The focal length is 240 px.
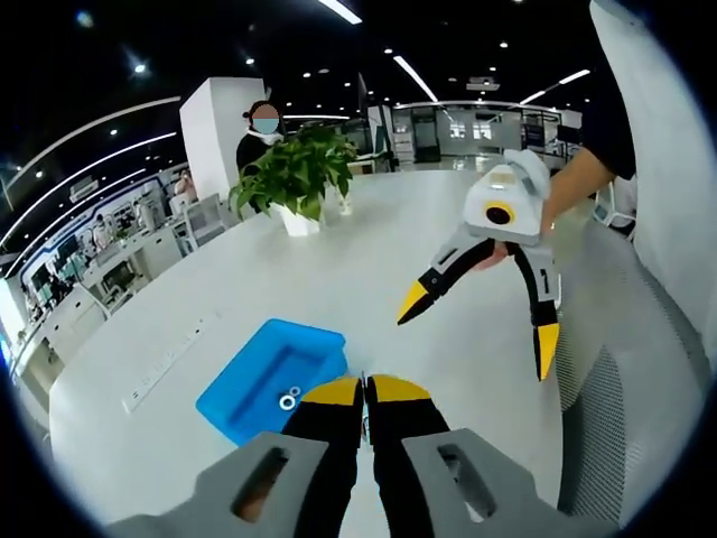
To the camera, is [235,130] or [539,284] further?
[235,130]

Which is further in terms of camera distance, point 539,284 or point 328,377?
point 328,377

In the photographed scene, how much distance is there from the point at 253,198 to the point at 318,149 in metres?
0.23

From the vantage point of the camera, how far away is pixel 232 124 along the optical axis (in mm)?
2332

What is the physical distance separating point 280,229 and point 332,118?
5371 mm

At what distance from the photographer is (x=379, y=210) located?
0.85 m

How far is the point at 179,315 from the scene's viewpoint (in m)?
0.43

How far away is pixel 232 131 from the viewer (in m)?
2.36

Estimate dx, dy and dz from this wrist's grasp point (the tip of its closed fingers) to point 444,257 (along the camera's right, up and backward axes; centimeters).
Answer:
(8.3, 7.3, -12.6)

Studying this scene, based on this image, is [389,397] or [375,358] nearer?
[389,397]

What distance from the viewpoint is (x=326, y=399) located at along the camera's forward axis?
8.5 cm

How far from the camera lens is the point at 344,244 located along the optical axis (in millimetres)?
616

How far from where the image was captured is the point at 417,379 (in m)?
0.25

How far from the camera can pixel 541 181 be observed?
5.83 inches

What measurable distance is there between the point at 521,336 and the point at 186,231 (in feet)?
8.65

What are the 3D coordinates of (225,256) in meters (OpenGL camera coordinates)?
(-0.475, 0.050, -0.720)

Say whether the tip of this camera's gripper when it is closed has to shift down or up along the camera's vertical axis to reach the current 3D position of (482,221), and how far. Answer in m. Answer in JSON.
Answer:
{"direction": "up", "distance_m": 0.103}

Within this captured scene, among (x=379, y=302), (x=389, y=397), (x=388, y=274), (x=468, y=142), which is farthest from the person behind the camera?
(x=468, y=142)

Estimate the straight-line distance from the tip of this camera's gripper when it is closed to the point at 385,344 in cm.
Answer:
19.6

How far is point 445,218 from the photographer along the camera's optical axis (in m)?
0.69

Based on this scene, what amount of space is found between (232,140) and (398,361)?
3287 mm

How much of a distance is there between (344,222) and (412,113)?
6.01 m

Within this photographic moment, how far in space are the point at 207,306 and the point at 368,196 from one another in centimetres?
84.0

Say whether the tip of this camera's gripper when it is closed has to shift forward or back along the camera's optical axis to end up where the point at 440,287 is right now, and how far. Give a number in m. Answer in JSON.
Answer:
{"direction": "forward", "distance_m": 0.121}

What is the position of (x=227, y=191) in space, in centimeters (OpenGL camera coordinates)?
(-173.2, 101.8, -255.9)

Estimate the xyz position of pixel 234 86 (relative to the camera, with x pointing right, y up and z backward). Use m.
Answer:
(-1.766, 2.525, -2.148)

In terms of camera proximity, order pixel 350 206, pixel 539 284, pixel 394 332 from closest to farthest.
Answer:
pixel 539 284 < pixel 394 332 < pixel 350 206
